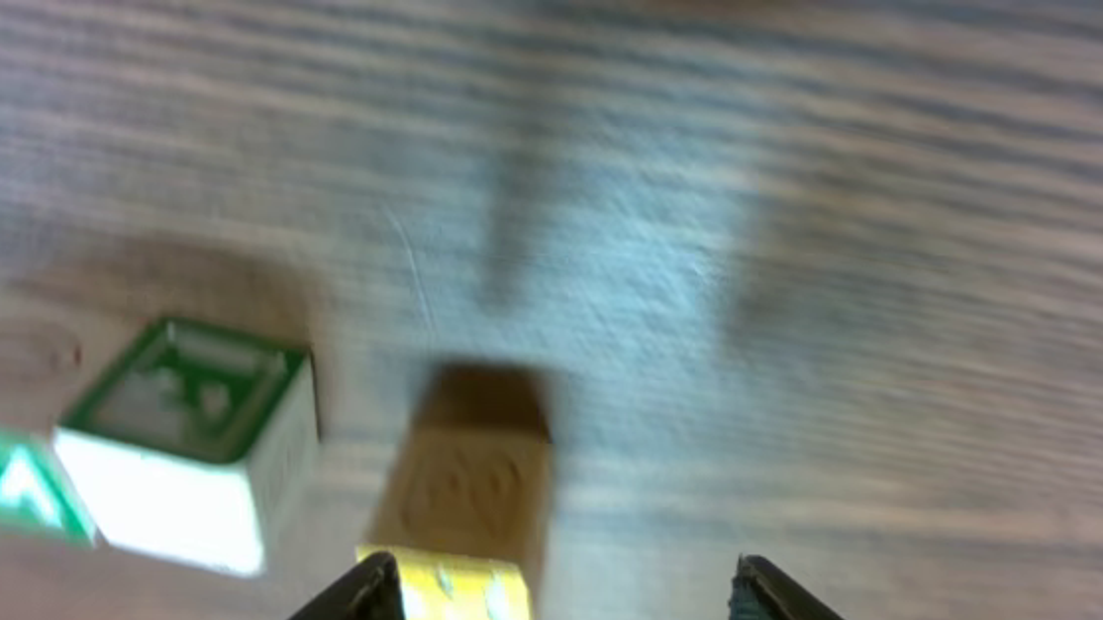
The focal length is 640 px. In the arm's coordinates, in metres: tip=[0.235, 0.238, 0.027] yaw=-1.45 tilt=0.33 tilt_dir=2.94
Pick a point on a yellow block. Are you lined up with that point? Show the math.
Yellow block: at (464, 595)
Where the gripper would land: (583, 410)
Offset right in the picture: about -0.017 m
Offset up in the picture: about -0.015 m
Picture right, in the arm's axes = (cos(yaw), sin(yaw)) = (cos(-1.45), sin(-1.45)) = (0.121, -0.993)
Picture up, in the arm's axes = (-sin(yaw), cos(yaw)) = (0.993, 0.121)
Move = offset right * picture right + offset up * picture up = -0.017 * (0.121, -0.993) + (-0.015) * (0.993, 0.121) = (-0.017, 0.015) m
Target = tip + move = (0.235, 0.238) + (-0.017, 0.015) = (0.218, 0.253) m
Length of the move = sqrt((-0.017)^2 + 0.015^2) = 0.023 m
Lined up (within 0.02 m)? 0.023 >= 0.02, so no
